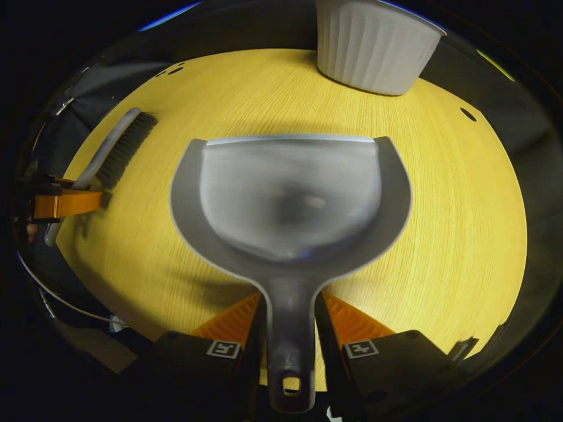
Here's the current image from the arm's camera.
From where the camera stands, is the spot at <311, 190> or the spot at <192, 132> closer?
Between the spot at <311, 190> and the spot at <192, 132>, the one closer to the camera is the spot at <311, 190>.
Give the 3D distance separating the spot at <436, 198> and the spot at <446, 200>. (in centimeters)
A string stretched from the spot at <436, 198> to the spot at <446, 200> would measure 1.7 centimetres.
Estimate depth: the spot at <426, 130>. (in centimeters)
From where the picture was taken, the spot at <426, 130> is about 18.7 centimetres away.
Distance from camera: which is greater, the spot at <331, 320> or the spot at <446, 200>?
Given the spot at <331, 320> and the spot at <446, 200>, the farther one from the lens is the spot at <446, 200>.
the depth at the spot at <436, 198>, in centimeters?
In this image, the depth of the spot at <436, 198> is roughly 15.9 centimetres.
